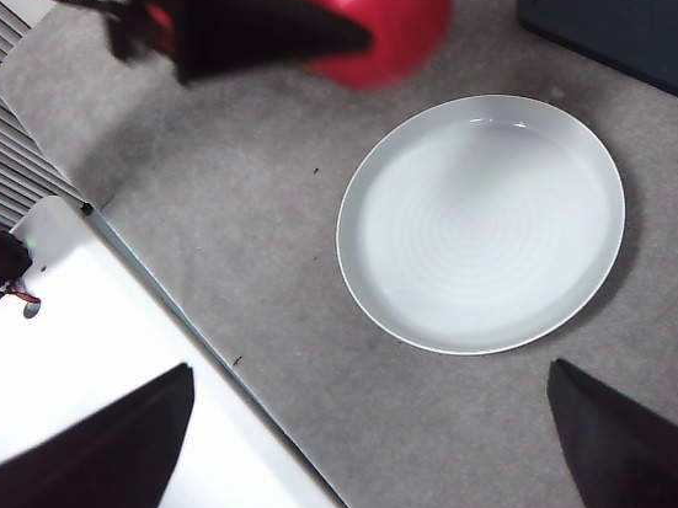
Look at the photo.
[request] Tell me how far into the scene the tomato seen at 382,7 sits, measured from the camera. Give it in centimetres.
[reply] 24 cm.
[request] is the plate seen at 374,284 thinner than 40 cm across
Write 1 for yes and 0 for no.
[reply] 1
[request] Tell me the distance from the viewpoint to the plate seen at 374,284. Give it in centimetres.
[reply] 38 cm.
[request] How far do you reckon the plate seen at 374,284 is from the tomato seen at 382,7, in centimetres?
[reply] 19 cm.
